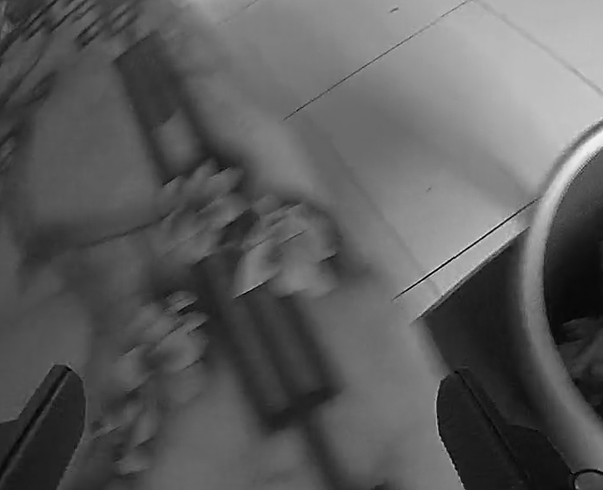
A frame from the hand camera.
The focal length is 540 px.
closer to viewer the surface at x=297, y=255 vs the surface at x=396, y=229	the surface at x=297, y=255
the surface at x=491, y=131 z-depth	1130 mm
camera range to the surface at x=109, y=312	300 mm
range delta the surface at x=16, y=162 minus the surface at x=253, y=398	187 mm
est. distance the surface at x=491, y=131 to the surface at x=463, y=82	171 mm
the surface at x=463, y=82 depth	1221 mm
